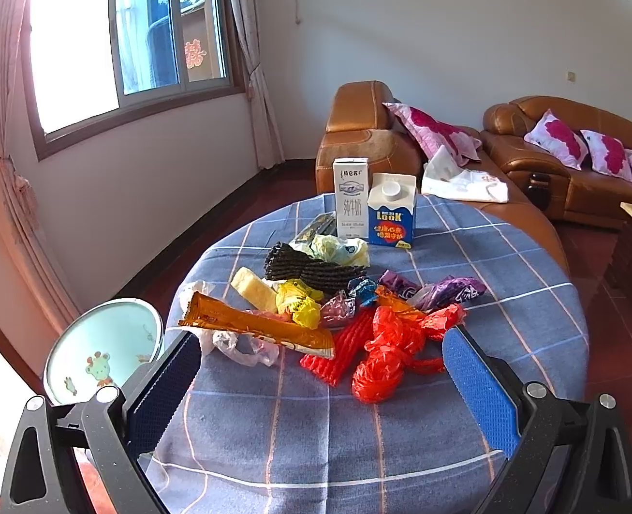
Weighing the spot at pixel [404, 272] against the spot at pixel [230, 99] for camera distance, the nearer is the spot at pixel [404, 272].
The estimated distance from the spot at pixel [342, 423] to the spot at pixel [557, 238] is 102.0 cm.
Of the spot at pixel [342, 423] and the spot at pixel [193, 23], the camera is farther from the spot at pixel [193, 23].
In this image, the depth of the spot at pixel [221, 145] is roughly 202.8 cm.
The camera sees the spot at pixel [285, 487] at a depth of 17.9 cm.
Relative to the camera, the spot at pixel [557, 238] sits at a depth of 79.6 cm.
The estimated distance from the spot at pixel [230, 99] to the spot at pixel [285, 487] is 241.3 cm.
